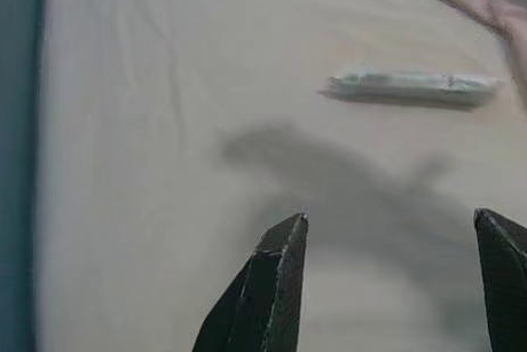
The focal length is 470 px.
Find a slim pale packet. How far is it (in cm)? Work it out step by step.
Location: (410, 86)
Endpoints: (329, 80), (495, 91)
Size in pixels = sqrt((495 - 329)^2 + (91 - 80)^2) = 166 px
Actual size ≈ 14.4 cm
Depth = focal length * actual size / size in pixels = 470 * 14.4 / 166 = 40.8 cm
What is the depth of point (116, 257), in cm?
29.7
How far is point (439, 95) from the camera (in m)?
0.407
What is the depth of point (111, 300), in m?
0.276
